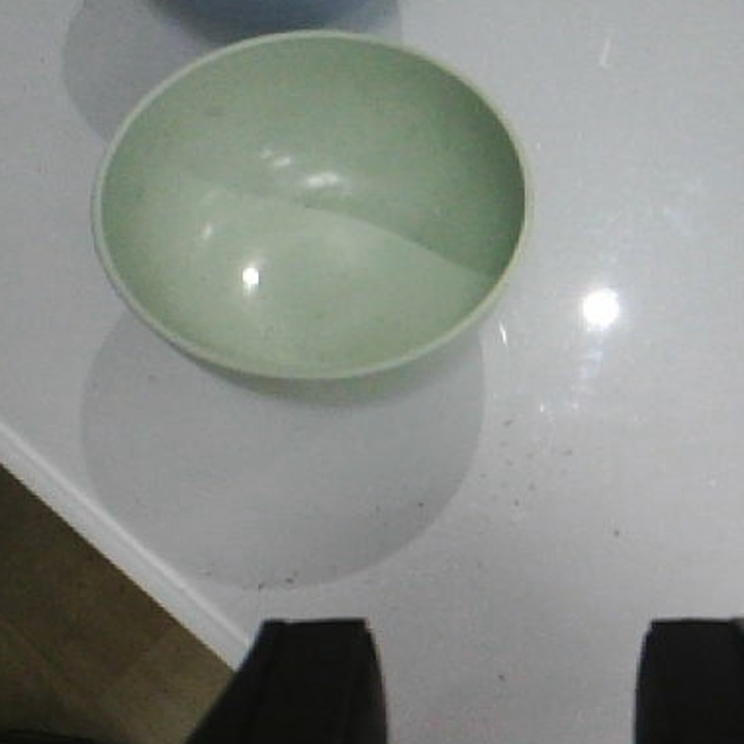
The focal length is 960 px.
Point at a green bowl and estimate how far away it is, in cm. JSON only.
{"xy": [312, 196], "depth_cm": 34.9}
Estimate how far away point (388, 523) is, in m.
0.32
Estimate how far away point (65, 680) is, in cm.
96.0
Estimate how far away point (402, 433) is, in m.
0.33
